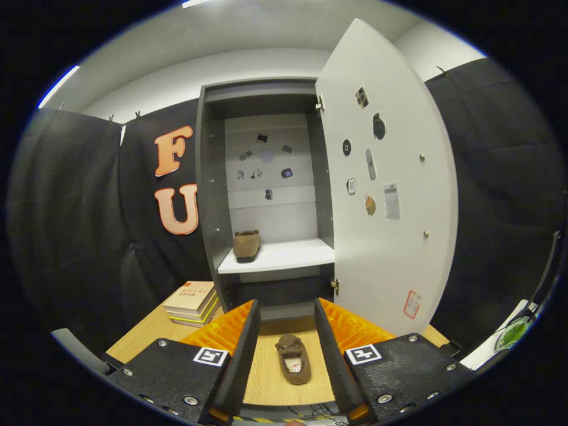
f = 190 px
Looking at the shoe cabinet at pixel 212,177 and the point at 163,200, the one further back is the point at 163,200.
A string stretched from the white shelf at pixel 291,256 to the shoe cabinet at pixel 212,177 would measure 13.8 inches.
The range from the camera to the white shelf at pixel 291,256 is 21.4 inches.
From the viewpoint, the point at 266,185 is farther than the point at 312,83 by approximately 10.9 inches.
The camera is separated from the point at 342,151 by 15.0 inches.
